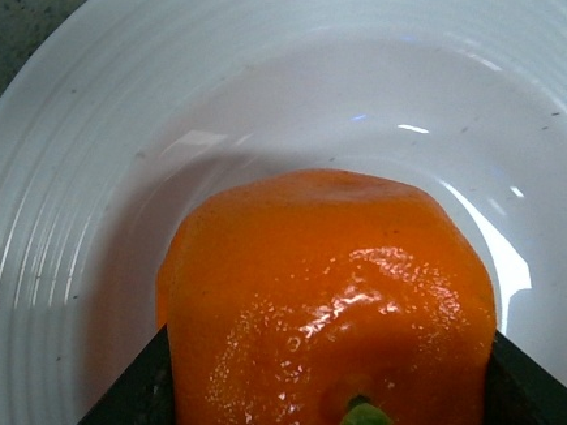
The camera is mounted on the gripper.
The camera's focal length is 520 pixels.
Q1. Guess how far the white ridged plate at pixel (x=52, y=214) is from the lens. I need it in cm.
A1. about 11.3 centimetres

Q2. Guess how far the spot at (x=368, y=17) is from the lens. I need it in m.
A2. about 0.140 metres

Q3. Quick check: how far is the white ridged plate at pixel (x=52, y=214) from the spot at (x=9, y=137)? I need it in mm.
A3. about 18 millimetres

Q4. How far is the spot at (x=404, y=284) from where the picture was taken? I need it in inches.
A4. about 3.1 inches

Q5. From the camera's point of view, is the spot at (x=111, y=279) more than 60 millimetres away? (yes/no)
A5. yes

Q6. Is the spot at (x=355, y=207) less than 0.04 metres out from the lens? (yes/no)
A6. no

